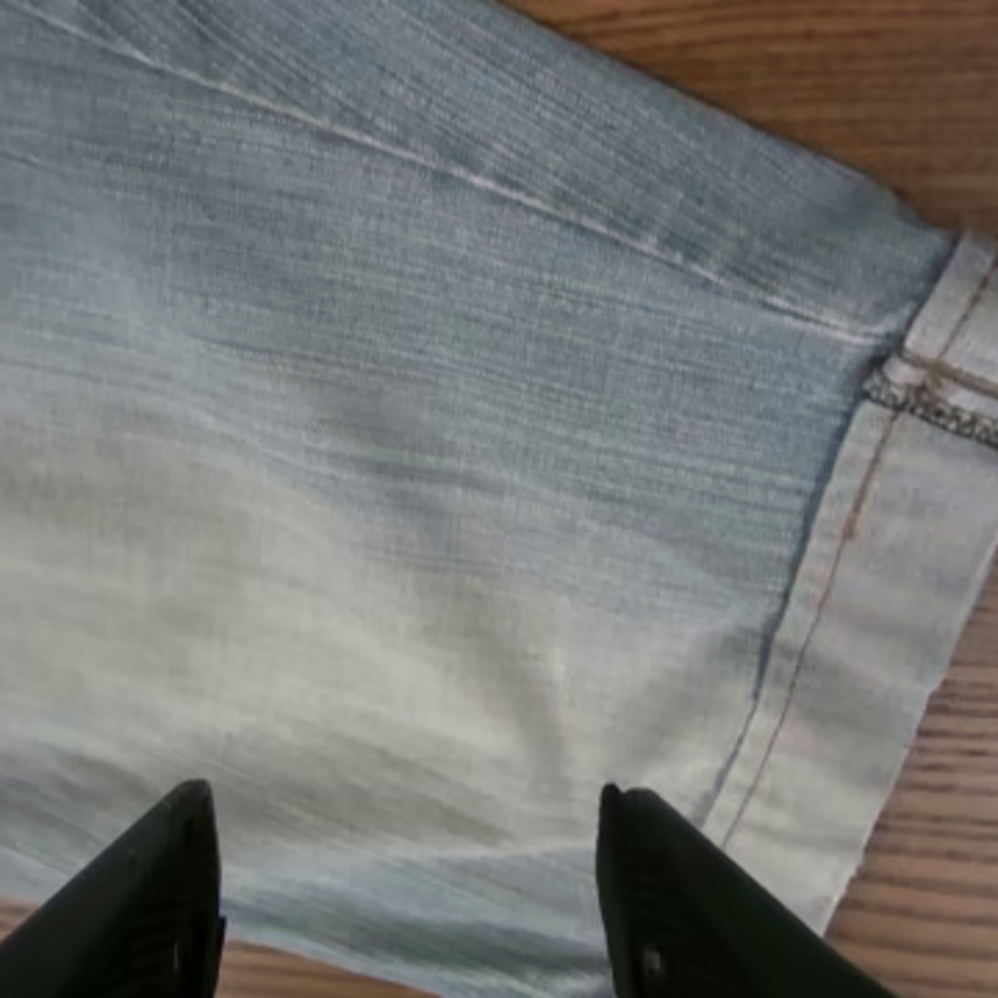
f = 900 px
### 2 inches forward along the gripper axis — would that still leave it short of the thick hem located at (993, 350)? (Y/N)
Y

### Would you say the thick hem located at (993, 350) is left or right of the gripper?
right

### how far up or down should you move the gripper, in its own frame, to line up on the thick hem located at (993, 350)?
up: 1.1 inches

